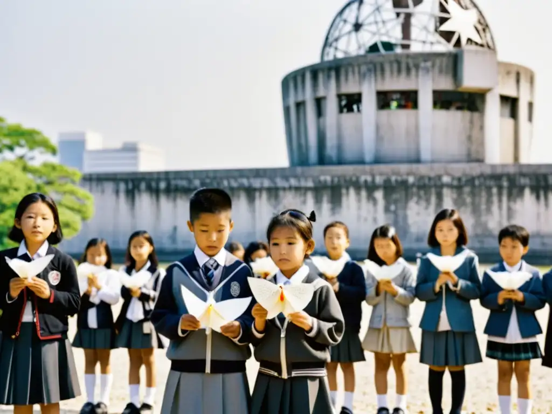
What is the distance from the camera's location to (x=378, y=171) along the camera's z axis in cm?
2075

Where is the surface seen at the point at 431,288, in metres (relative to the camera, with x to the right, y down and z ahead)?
(1.24, 0.65, 5.00)

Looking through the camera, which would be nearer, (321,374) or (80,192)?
(321,374)

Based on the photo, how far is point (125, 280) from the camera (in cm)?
539

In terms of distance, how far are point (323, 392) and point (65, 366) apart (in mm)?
1673

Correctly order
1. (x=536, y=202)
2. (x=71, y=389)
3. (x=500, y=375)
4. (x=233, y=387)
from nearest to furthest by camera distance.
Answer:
1. (x=233, y=387)
2. (x=71, y=389)
3. (x=500, y=375)
4. (x=536, y=202)

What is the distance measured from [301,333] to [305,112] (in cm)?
2215

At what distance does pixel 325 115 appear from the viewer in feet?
79.3

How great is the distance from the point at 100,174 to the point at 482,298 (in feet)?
66.6

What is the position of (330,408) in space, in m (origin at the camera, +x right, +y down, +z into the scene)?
(0.29, 1.06, 3.30)

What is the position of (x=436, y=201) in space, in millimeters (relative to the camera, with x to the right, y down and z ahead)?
(5273, -186, 20594)

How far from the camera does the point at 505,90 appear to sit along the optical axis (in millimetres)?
23438

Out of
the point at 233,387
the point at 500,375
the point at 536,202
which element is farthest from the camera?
the point at 536,202

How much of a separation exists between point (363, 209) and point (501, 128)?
728cm

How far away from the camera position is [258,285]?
9.98 ft

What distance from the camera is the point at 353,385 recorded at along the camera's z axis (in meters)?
5.30

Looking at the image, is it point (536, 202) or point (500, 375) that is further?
point (536, 202)

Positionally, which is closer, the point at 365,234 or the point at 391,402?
the point at 391,402

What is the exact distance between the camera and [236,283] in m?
3.37

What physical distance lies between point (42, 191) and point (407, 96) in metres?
13.3

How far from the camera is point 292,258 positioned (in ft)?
10.9

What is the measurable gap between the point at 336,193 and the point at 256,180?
110 inches

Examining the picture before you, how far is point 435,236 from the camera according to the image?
5223mm
